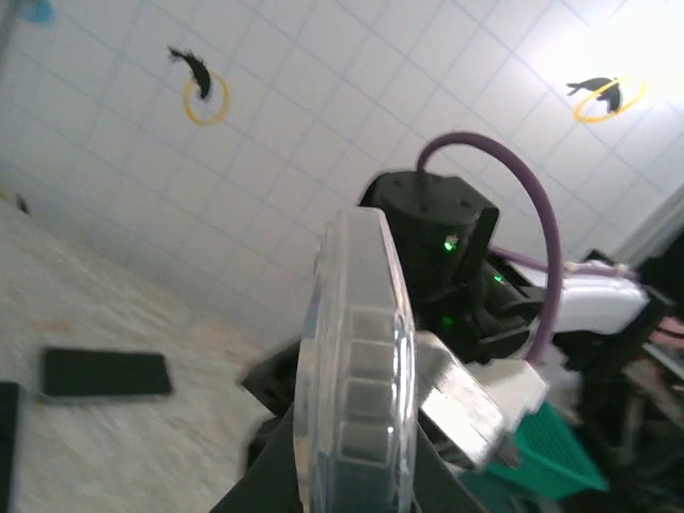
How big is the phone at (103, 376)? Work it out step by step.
Physical size ≈ 14.2 cm
Edge pixels: (40, 374), (169, 379)
Size in pixels = √((169 - 40)² + (379 - 374)²) = 129 px
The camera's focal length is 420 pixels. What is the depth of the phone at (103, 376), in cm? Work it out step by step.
Distance = focal length × physical size / size in pixels = 420 × 14.2 / 129 = 46.2 cm
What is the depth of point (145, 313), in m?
0.62
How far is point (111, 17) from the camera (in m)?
0.60
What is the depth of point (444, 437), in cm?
14.4
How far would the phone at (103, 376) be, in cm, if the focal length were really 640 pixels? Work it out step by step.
Distance = focal length × physical size / size in pixels = 640 × 14.2 / 129 = 70.4 cm
